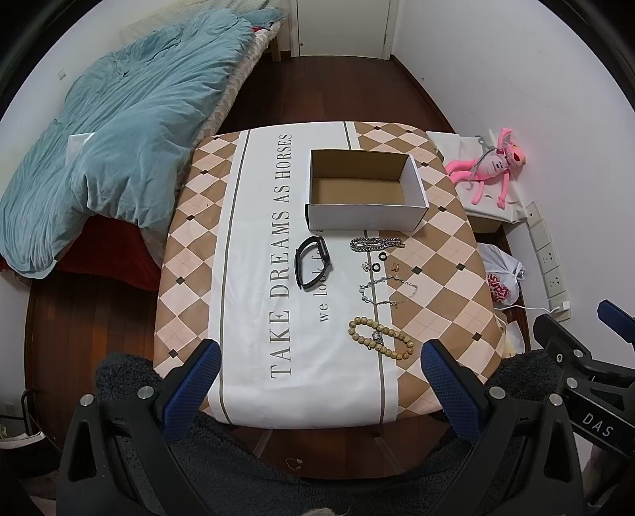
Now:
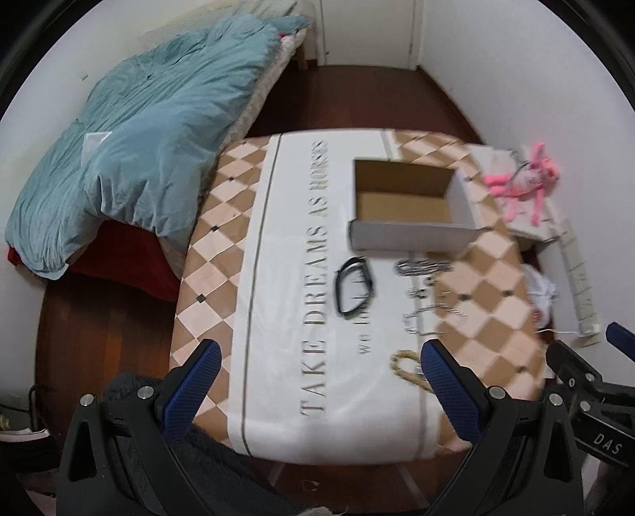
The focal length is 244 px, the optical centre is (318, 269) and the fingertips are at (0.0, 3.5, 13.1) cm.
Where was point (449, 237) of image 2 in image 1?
[399, 215]
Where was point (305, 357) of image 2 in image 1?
[272, 326]
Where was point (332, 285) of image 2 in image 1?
[294, 262]
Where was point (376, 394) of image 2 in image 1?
[336, 358]
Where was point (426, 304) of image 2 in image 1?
[380, 276]
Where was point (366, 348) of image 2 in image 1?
[326, 316]
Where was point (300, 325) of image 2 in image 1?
[267, 298]
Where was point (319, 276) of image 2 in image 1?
[282, 255]
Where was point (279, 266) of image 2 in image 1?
[247, 247]
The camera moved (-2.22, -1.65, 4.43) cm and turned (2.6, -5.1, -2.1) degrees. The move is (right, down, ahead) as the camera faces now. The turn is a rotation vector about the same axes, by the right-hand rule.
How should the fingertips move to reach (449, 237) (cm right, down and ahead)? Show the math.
Same point in image 1: (399, 215)
Lens distortion: too large to triangulate
Estimated depth ≈ 29.8 cm
Right of the camera ≈ 17.9 cm
Down from the camera ≈ -4.4 cm
Offset = (right, down, depth) − fingertips = (17.9, -4.4, 29.8) − (0.0, 3.5, 13.1) = (17.9, -7.9, 16.7) cm
If I closed now, would that point be between the fingertips? no
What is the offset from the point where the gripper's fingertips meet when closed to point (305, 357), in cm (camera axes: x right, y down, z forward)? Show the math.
Same point in image 1: (272, 326)
Lens distortion: too large to triangulate
Estimated depth ≈ 29.4 cm
Right of the camera ≈ -1.7 cm
Down from the camera ≈ 11.1 cm
Offset = (right, down, depth) − fingertips = (-1.7, 11.1, 29.4) − (0.0, 3.5, 13.1) = (-1.7, 7.6, 16.3) cm
If I closed now, would that point be between the fingertips? no
